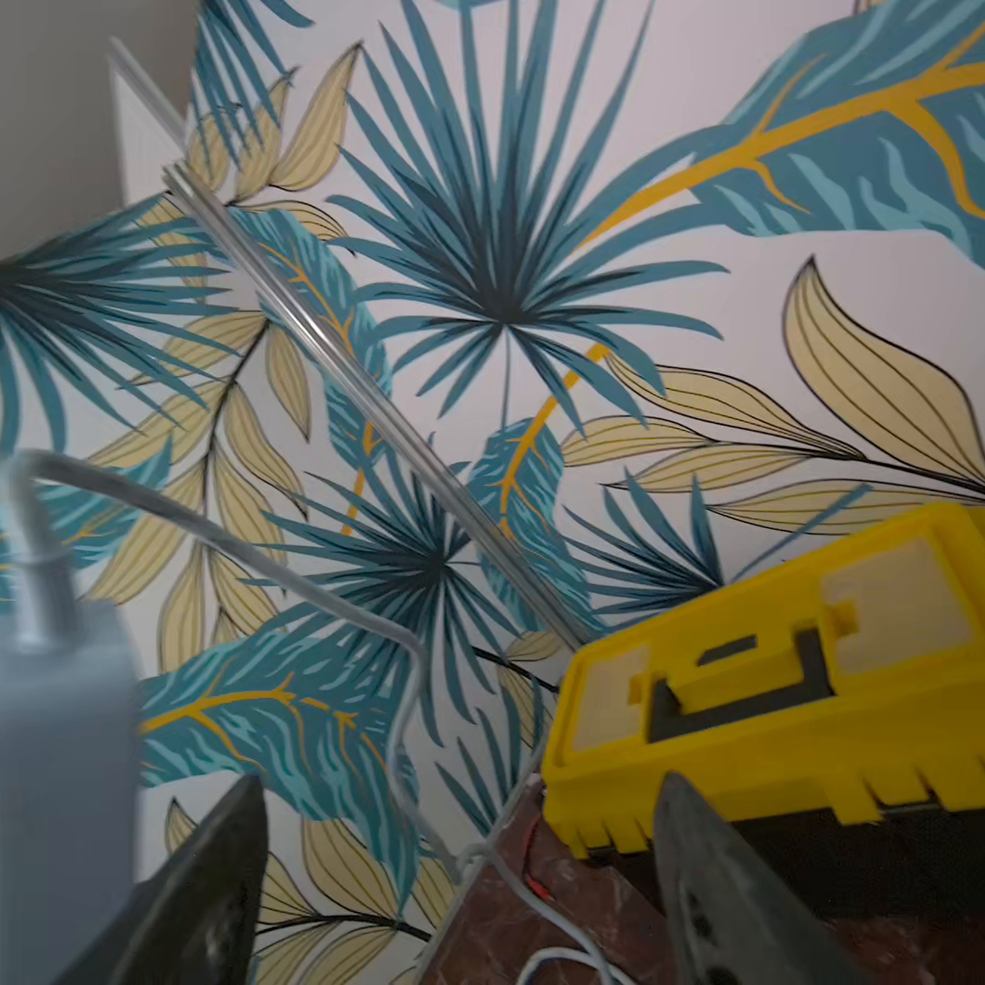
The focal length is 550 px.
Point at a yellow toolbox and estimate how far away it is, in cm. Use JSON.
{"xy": [898, 671], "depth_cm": 31.0}
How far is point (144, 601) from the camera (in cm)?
68.2
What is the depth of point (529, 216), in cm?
54.5
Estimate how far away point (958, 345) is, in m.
0.397
